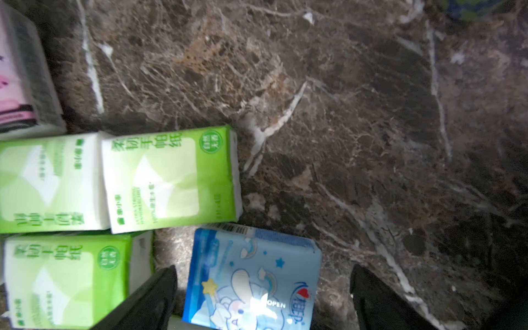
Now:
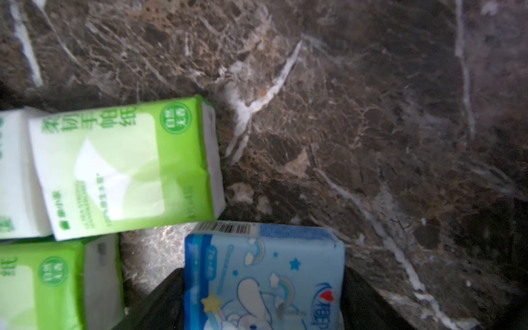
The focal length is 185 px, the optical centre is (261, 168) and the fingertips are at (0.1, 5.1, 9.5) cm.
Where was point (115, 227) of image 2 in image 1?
[159, 224]
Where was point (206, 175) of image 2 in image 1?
[231, 185]
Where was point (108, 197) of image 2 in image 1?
[156, 200]
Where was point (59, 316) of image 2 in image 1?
[110, 295]
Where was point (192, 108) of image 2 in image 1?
[223, 134]
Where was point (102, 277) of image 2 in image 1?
[140, 267]
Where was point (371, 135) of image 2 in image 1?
[363, 157]
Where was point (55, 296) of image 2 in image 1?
[109, 278]
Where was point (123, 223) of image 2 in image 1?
[165, 221]
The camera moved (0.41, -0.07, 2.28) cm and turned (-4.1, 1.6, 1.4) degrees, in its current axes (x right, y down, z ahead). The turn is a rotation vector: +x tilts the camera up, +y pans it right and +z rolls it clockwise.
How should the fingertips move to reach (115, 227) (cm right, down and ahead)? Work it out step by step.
Match in image 1: (159, 224)
Lens distortion: small
With the camera's turn undone = (159, 224) rotated by (4.1, -1.6, -1.4) degrees = (155, 213)
Parallax in x = 155 - 115 = 40 px
Pixels from centre = 155 - 261 = -106 px
Depth = (focal length × move right - pixels from centre × move ahead) / parallax = (185 × 0.41 - (-106) × 2.28) / 40 = (75.85 - (-241.68)) / 40 = 317.53 / 40 = 7.9 cm
Right of the camera = (x - centre x) × depth / focal length = (115 - 261) × 7.9 / 185 = -6.2 cm
Down from the camera = (y - centre y) × depth / focal length = (227 - 168) × 7.9 / 185 = 2.5 cm
From the fingertips = (right, down, depth) - fingertips = (-6.2, 2.5, 7.9) - (0.1, 5.1, 9.5) = (-6.3, -2.6, -1.6) cm
Between the fingers? no
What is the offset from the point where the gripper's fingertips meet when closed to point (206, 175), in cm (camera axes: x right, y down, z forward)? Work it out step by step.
Match in image 1: (231, 185)
Lens distortion: small
With the camera's turn undone = (231, 185) rotated by (4.1, -1.6, -1.4) degrees = (226, 173)
Parallax in x = 226 - 206 = 20 px
Pixels from centre = 226 - 261 = -35 px
Depth = (focal length × move right - pixels from centre × move ahead) / parallax = (185 × 0.41 - (-35) × 2.28) / 20 = (75.85 - (-79.8)) / 20 = 155.65 / 20 = 7.8 cm
Right of the camera = (x - centre x) × depth / focal length = (206 - 261) × 7.8 / 185 = -2.3 cm
Down from the camera = (y - centre y) × depth / focal length = (175 - 168) × 7.8 / 185 = 0.3 cm
From the fingertips = (right, down, depth) - fingertips = (-2.3, 0.3, 7.8) - (0.1, 5.1, 9.5) = (-2.4, -4.8, -1.7) cm
Between the fingers? no
